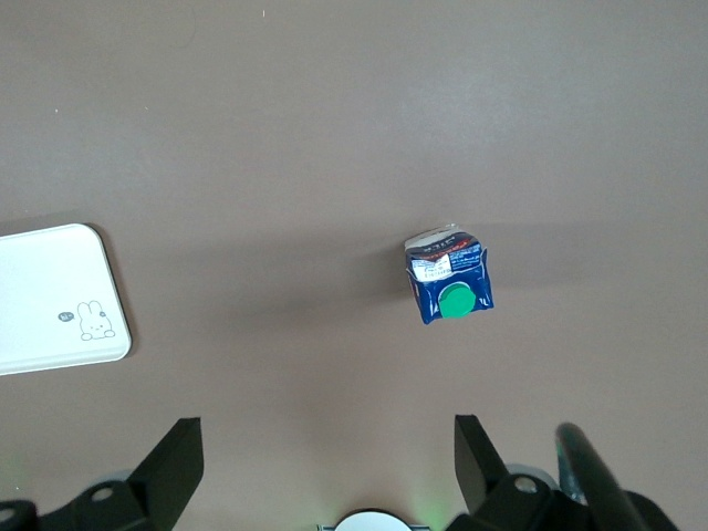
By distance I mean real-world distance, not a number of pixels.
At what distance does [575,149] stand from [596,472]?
0.520 metres

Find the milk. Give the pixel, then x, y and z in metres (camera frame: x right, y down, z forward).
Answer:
[448,285], at (0.084, 0.017, 0.394)

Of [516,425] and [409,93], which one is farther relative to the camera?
[516,425]

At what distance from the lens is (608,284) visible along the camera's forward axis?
1.895 ft

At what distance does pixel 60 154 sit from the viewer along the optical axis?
24.26 inches

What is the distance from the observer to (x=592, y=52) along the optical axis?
515mm

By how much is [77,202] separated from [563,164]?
0.686m

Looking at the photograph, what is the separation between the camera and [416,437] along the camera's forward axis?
66.3 centimetres

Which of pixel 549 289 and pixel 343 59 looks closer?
pixel 343 59

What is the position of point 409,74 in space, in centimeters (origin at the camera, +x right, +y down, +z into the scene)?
(6.8, -24.5, 54.3)

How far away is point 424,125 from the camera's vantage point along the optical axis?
55.6 centimetres

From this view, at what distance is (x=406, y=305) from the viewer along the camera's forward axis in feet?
2.017

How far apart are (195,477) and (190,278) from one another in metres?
0.534

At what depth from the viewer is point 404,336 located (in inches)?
24.66

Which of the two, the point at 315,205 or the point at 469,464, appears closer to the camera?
the point at 469,464

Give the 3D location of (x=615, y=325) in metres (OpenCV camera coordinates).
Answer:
(0.359, 0.081, 0.589)

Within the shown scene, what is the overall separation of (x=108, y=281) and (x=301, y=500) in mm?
472

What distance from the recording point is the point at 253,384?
2.202 feet
